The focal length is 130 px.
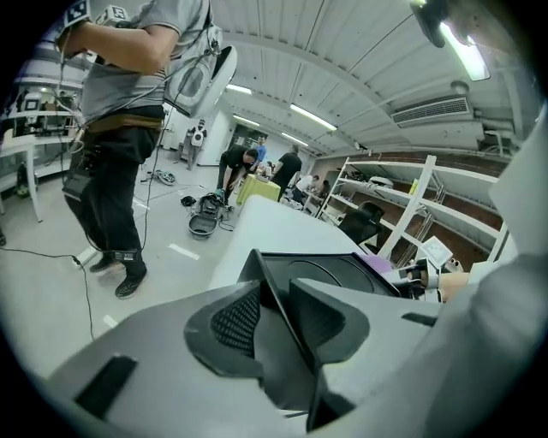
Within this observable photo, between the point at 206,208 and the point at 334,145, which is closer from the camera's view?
the point at 206,208

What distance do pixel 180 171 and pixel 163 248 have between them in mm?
3088

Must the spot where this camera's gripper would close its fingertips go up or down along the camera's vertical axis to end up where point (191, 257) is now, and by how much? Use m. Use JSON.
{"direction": "down", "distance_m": 0.321}

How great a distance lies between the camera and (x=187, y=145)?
4.040m

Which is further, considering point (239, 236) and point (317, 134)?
point (317, 134)

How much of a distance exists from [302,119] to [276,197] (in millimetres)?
3465

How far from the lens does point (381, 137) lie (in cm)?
241.9

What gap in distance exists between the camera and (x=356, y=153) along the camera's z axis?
11.821 feet

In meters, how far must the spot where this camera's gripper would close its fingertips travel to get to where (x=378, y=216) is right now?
1.537

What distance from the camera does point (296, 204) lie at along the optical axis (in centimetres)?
317.9

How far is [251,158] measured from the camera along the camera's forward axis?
1694 millimetres

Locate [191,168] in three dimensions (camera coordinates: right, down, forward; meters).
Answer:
(-2.749, -1.606, 3.657)

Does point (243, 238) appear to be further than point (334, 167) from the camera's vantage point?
No

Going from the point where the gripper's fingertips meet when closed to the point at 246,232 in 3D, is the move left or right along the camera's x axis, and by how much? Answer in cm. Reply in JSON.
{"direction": "left", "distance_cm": 8.6}

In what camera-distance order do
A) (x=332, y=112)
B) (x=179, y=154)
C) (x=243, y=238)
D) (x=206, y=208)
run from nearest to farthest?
(x=243, y=238), (x=206, y=208), (x=332, y=112), (x=179, y=154)

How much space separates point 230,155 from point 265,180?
0.669m

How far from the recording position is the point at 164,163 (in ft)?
10.268

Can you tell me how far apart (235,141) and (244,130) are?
65.4 centimetres

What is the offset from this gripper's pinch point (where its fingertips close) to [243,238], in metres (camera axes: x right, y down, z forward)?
(-0.086, -0.004, 0.200)

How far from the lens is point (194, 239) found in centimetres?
130.8

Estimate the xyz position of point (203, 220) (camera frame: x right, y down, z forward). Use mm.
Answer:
(-921, 30, 1530)

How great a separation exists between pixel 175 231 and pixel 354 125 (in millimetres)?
4320

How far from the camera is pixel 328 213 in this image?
9.732ft

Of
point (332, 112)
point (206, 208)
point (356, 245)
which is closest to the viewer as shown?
point (356, 245)

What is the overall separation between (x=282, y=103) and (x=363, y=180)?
10.353 ft

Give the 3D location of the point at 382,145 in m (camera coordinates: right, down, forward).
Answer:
(2.783, -1.911, 2.550)

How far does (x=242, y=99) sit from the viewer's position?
3582mm
